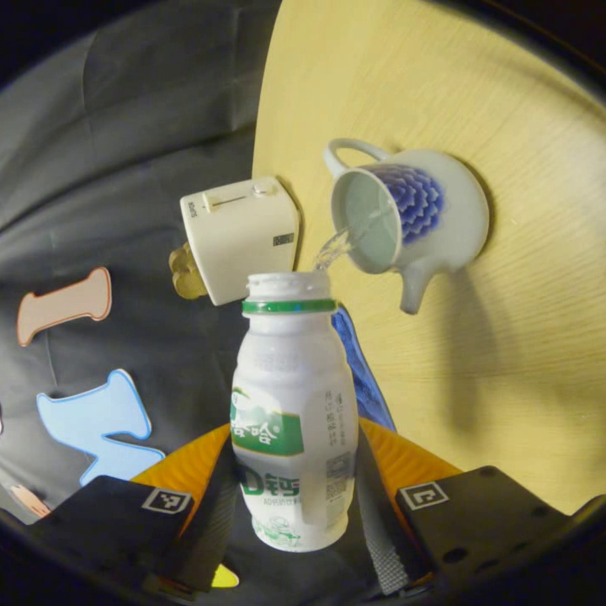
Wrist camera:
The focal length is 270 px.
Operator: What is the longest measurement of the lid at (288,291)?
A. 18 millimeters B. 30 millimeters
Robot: B. 30 millimeters
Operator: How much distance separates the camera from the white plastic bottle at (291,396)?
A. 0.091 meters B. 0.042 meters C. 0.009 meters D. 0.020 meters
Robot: A. 0.091 meters
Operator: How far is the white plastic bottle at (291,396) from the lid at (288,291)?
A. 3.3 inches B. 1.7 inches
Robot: B. 1.7 inches
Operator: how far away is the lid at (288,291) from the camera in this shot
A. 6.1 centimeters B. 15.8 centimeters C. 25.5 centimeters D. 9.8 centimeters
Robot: D. 9.8 centimeters
